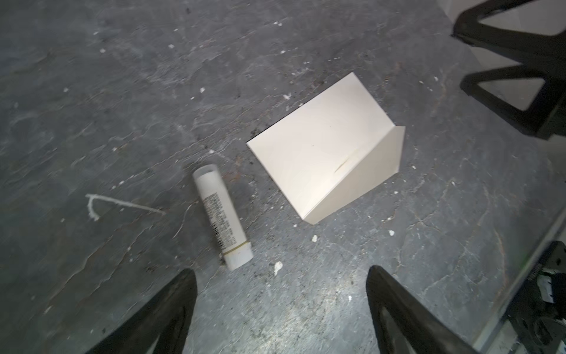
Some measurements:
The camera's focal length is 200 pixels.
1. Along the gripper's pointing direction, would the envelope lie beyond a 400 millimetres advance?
nope
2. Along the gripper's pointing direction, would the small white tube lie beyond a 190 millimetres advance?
nope
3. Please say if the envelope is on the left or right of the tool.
right
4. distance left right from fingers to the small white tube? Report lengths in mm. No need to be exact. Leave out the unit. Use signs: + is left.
+56
